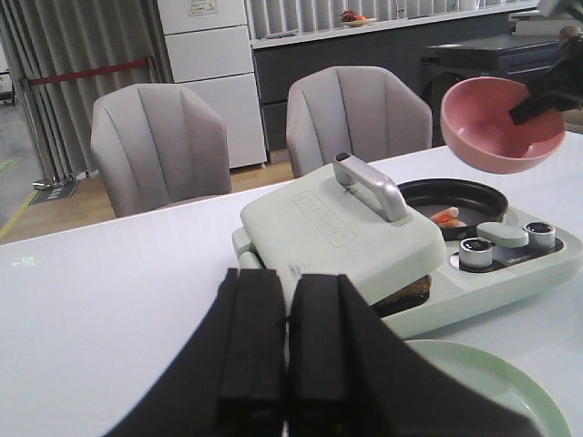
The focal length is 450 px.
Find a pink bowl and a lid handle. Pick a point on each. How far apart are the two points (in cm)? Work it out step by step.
Pink bowl: pixel (480, 132), depth ≈ 52.4 cm
Lid handle: pixel (351, 170), depth ≈ 50.2 cm
Difference across the image ≈ 16.0 cm
Depth difference = 52.4 - 50.2 = 2.2 cm
Total distance = sqrt(difference across the image^2 + depth difference^2) = sqrt(16.0^2 + 2.2^2) = 16.2 cm
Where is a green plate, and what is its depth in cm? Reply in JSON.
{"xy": [478, 369], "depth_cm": 41.6}
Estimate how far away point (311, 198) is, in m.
0.554
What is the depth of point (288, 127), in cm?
138.4
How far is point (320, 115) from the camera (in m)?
1.461
